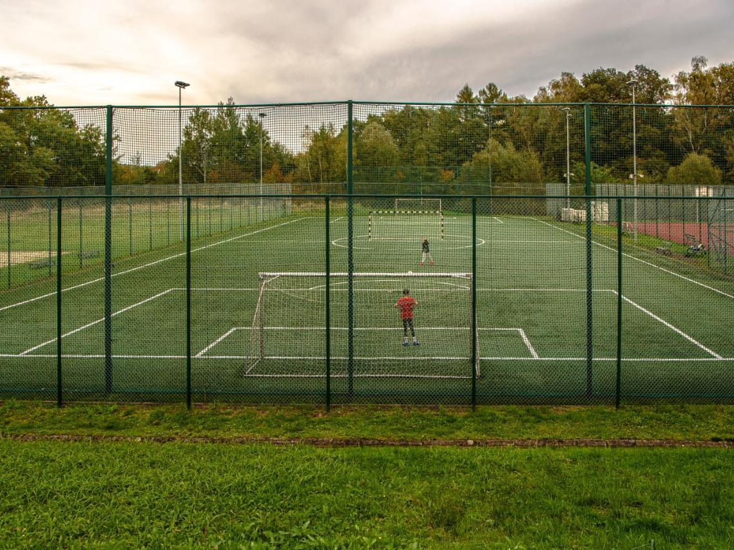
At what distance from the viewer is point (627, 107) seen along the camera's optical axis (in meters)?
10.2

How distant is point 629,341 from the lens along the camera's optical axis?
43.4ft

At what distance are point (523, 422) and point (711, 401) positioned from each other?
3.02m

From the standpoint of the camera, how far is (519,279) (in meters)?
19.6

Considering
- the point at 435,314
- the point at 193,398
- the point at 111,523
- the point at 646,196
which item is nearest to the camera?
the point at 111,523

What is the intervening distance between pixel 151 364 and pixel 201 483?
17.2ft

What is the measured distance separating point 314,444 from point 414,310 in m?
7.68

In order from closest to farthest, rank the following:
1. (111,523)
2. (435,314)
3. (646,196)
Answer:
(111,523), (646,196), (435,314)

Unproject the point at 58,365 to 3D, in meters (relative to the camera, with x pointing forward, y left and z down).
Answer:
(9.38, 4.32, 1.27)

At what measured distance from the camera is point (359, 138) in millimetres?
10413

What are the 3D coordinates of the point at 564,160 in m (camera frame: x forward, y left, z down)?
(10.89, -3.18, -1.85)

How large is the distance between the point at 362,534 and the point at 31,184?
8790 mm

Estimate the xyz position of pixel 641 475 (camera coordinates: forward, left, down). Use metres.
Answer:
(6.86, -2.79, 2.04)

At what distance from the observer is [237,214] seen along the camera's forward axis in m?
24.7

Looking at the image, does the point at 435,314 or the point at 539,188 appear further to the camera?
the point at 435,314

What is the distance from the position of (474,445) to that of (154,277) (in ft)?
32.7

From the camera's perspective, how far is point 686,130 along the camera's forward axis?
35.8ft

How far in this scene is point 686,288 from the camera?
1758 centimetres

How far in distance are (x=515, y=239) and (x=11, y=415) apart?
379 inches

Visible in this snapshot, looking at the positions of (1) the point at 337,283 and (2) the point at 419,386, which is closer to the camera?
(2) the point at 419,386

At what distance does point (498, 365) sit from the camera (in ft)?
37.6

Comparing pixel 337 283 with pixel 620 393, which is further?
pixel 337 283

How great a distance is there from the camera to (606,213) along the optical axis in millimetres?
14634
